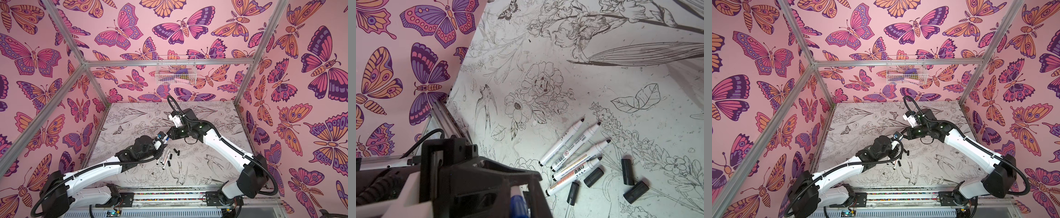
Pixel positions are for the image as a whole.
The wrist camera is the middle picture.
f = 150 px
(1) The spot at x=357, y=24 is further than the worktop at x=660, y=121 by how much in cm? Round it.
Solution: Measured from the camera, the spot at x=357, y=24 sits behind the worktop at x=660, y=121 by 14 cm.
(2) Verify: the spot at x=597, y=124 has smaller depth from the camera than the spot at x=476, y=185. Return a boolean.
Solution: False
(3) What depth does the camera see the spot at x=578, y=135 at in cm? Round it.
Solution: The range from the camera to the spot at x=578, y=135 is 31 cm.
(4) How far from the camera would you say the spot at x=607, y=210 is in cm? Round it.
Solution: Relative to the camera, the spot at x=607, y=210 sits at a depth of 27 cm.
